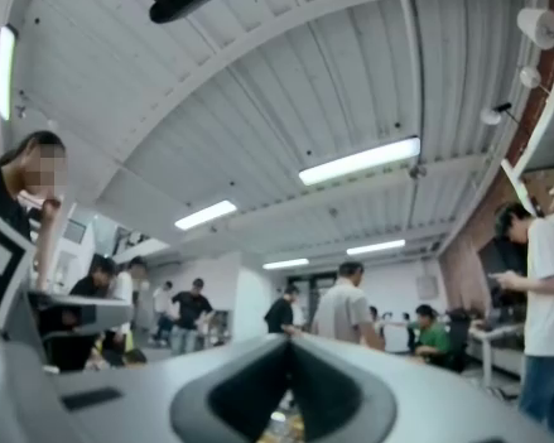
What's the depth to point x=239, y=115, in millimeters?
It's 1801 mm away.
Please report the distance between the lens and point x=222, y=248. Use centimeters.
Somewhere near 486.9 cm.
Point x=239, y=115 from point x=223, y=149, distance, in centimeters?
49.6 cm
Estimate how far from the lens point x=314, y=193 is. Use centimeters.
Point x=314, y=193 sits about 272.8 cm away.
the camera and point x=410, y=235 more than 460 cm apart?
no
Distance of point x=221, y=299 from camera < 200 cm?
no
